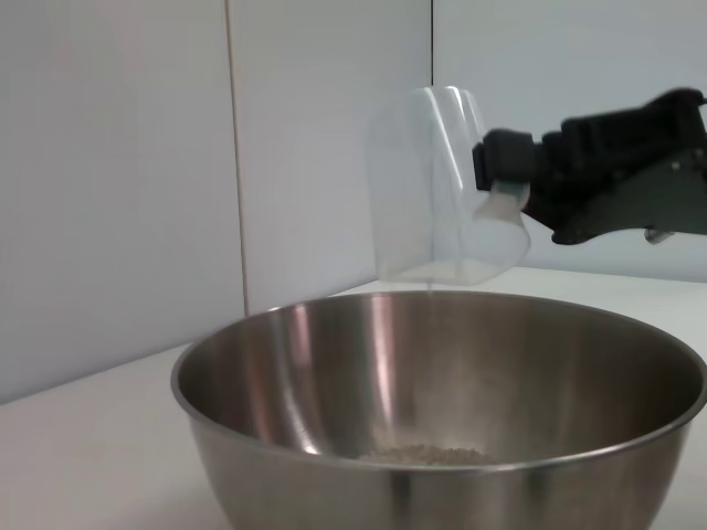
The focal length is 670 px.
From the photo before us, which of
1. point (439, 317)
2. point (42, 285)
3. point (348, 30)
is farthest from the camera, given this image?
point (348, 30)

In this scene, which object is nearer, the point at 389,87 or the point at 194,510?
the point at 194,510

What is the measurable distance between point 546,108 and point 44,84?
0.602m

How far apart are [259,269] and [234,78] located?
0.190 meters

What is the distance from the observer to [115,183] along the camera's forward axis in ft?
1.810

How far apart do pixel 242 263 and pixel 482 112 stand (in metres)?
0.429

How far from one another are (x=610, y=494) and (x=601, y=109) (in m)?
0.709

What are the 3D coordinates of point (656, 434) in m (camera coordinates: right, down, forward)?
(0.094, 0.050, 0.205)

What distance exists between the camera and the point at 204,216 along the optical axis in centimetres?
63.0

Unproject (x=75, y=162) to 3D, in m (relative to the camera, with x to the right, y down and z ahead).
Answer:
(-0.208, -0.081, 0.522)

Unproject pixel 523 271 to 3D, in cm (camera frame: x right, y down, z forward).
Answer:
(23.5, 0.4, 89.7)

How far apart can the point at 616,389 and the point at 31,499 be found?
0.306 m

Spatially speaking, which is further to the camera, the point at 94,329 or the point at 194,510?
the point at 94,329

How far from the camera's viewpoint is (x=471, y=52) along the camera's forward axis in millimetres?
913

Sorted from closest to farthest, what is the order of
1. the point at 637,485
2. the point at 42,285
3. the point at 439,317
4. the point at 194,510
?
the point at 637,485 < the point at 194,510 < the point at 439,317 < the point at 42,285

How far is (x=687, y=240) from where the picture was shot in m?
0.794

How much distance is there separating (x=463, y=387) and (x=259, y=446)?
0.665 ft

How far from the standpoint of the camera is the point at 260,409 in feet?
1.140

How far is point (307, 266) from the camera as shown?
0.758 metres

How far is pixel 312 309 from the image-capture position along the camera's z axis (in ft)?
1.272

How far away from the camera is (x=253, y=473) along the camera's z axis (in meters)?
0.214

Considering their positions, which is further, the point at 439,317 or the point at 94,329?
the point at 94,329

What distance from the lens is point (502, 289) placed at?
2.610 ft
